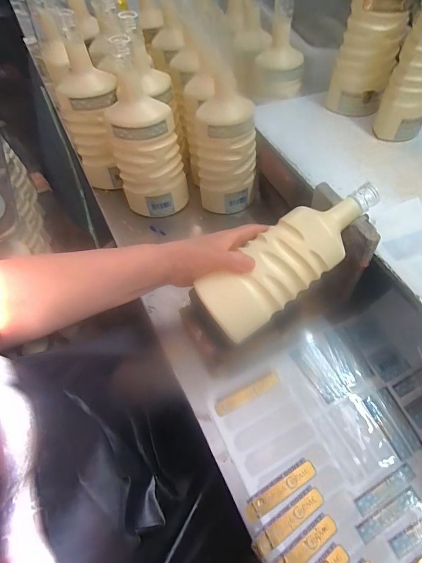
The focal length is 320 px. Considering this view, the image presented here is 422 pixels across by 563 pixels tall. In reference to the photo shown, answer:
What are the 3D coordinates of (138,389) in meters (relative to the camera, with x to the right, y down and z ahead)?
(-0.111, 0.179, 0.514)

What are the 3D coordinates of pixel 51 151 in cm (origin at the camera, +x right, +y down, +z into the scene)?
(-79.8, -64.7, 187.7)

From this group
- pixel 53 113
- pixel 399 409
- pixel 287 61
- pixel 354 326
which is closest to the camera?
pixel 399 409

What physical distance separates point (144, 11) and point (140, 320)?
0.58 m

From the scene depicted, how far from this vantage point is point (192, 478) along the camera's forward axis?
1.342ft

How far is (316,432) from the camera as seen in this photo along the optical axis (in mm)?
370

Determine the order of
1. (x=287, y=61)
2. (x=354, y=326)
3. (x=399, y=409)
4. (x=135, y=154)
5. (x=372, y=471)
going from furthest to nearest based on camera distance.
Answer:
(x=287, y=61), (x=135, y=154), (x=354, y=326), (x=399, y=409), (x=372, y=471)

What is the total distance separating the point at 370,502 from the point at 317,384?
0.15 m

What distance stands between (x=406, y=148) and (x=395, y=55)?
140 millimetres

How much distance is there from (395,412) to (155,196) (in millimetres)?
510

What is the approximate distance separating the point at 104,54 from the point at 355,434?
723 millimetres

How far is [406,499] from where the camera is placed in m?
0.31

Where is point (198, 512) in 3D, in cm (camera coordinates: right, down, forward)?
(-1.4, 30.9, 39.3)

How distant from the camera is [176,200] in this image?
61.7 cm

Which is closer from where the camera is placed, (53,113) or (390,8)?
(390,8)

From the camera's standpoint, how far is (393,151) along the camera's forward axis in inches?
20.88

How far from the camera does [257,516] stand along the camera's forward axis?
0.33m

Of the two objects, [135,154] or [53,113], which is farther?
[53,113]

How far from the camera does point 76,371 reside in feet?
1.36

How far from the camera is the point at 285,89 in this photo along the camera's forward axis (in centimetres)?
63.6

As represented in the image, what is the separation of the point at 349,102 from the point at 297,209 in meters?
0.32

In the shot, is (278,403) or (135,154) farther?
(135,154)

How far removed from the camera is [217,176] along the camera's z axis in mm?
569
